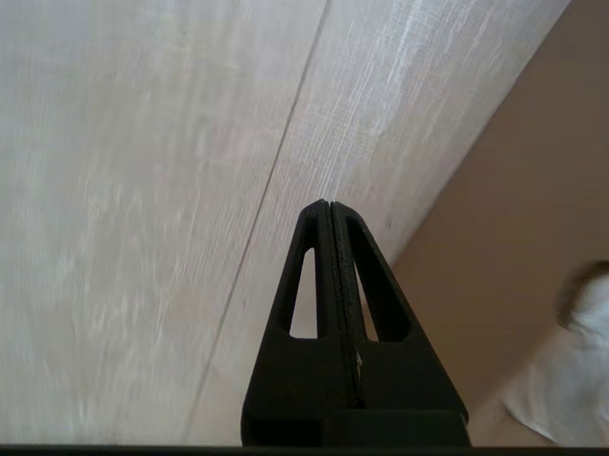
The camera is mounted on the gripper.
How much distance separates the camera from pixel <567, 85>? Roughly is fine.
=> In camera coordinates, pixel <567, 85> has a depth of 19 centimetres.
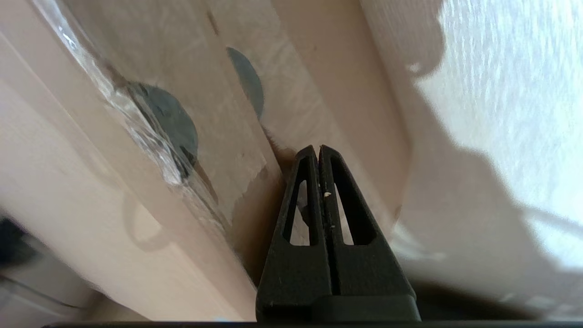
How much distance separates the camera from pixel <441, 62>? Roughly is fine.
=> In camera coordinates, pixel <441, 62> has a depth of 20 centimetres.
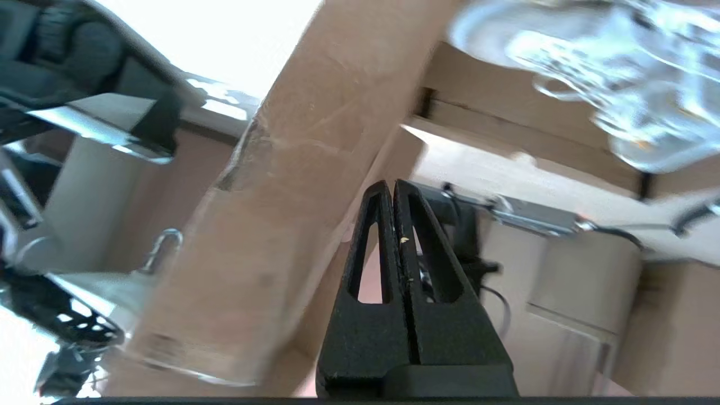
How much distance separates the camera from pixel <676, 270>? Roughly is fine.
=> In camera coordinates, pixel <676, 270> has a depth of 102 centimetres.
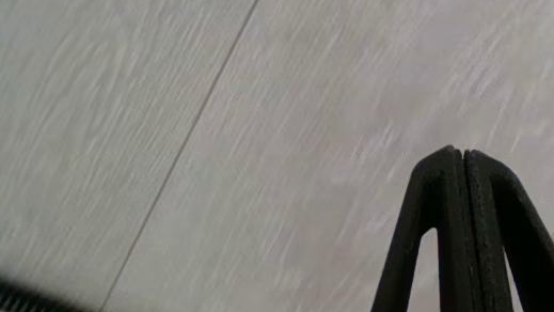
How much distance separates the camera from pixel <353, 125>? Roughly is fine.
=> In camera coordinates, pixel <353, 125> has a depth of 38 centimetres.
